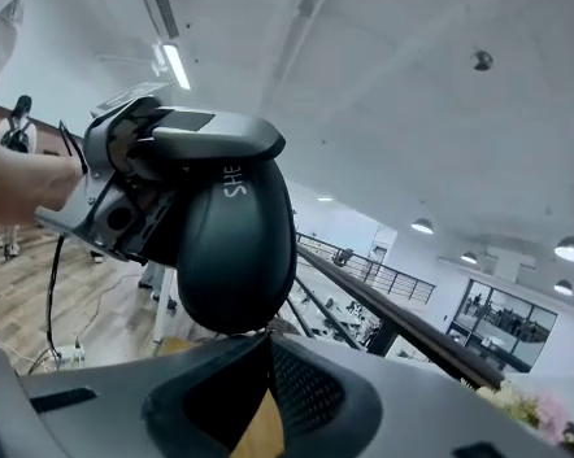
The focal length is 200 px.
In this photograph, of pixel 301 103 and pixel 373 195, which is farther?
pixel 373 195

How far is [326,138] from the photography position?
4044 millimetres

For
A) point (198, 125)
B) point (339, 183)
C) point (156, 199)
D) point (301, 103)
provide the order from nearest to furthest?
point (198, 125), point (156, 199), point (301, 103), point (339, 183)

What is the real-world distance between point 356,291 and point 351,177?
14.652 feet

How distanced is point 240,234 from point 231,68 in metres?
4.017

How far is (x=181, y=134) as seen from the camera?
97 mm

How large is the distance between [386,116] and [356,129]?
0.694m

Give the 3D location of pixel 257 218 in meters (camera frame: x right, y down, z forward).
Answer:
(-0.016, -0.006, 0.105)

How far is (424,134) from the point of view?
9.862 ft

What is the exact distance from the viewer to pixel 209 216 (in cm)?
10.6

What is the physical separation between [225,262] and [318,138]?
4532mm

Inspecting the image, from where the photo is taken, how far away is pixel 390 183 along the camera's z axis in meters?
4.635

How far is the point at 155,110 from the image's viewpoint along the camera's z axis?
111 millimetres

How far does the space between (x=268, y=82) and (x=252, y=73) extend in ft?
1.049

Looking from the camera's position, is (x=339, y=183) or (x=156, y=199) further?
(x=339, y=183)

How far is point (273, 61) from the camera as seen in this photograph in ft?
8.328

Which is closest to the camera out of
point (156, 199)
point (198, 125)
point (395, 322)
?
point (198, 125)

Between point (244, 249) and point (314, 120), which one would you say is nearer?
point (244, 249)

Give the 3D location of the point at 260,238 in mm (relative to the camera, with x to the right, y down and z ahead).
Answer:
(-14, 5, 104)

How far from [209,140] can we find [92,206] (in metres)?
0.092

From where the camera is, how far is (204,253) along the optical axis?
4.04 inches

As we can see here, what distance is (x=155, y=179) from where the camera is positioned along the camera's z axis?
0.128 m

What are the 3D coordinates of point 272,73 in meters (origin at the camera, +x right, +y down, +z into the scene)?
(-0.209, -2.620, 2.809)
